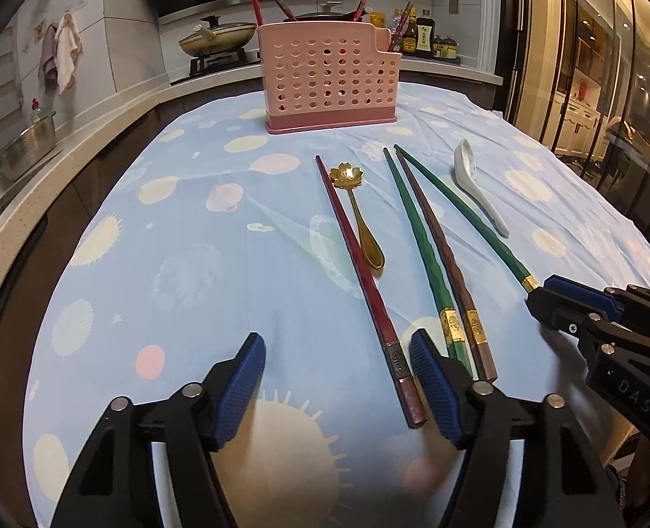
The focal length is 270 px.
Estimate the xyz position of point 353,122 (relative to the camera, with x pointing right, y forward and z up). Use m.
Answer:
(0.037, 0.324, 0.186)

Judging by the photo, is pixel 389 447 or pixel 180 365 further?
pixel 180 365

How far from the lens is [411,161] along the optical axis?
0.245 metres

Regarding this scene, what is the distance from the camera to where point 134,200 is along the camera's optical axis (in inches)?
8.87

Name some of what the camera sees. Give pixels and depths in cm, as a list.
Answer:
- separate green chopstick (463,211): 18.7 cm
- gold flower spoon (359,216): 18.6 cm
- pink perforated utensil holder (330,81): 27.8 cm
- red chopstick (366,286): 14.2 cm
- white ceramic spoon (467,174): 20.9 cm

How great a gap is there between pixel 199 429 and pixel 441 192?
0.226 meters

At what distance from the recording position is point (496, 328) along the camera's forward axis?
12.0 centimetres

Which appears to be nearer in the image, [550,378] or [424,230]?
[550,378]

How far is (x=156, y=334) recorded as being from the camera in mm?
125

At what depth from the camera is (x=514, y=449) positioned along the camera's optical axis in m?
0.075

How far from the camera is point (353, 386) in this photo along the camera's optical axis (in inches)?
4.22

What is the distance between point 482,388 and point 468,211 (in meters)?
0.153

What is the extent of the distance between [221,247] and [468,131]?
1.227ft

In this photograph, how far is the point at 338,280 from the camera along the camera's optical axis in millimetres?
147

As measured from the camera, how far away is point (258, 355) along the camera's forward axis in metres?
0.107

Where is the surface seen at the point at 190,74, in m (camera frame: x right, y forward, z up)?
(-0.514, 0.748, 0.711)

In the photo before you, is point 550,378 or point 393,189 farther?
point 393,189

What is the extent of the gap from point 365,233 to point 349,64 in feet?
0.795
